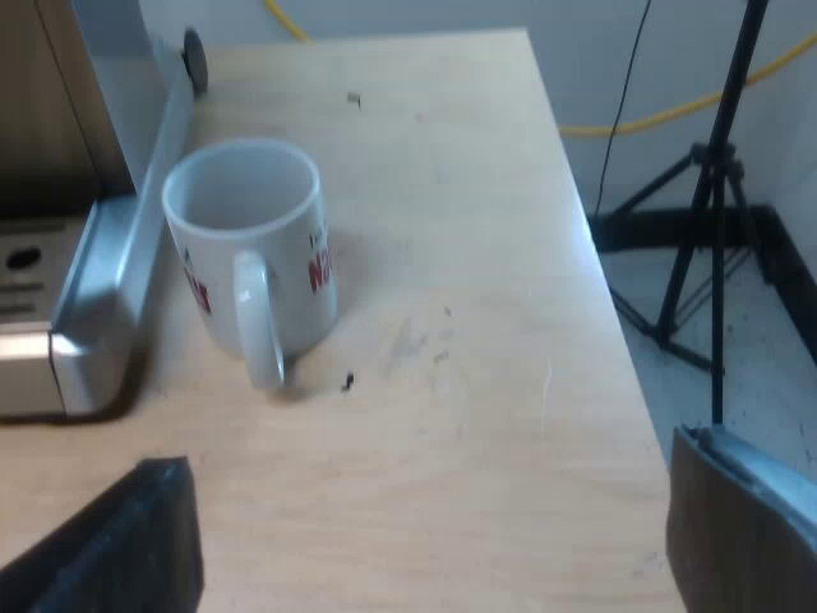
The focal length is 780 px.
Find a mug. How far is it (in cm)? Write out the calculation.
Position in the image: (245, 211)
Opposite edges: (225, 142), (292, 352)
Span in pixels = sqrt((292 - 225)**2 + (352 - 142)**2) = 220 px
Real span ~ 12.4 cm
Distance = focal length * real span / span in pixels = 780 * 12.4 / 220 = 44.0 cm
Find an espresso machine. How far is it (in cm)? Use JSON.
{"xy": [97, 95], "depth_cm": 43.7}
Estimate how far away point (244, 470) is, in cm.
40.3
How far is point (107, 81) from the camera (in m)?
0.446
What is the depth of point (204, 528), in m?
0.382
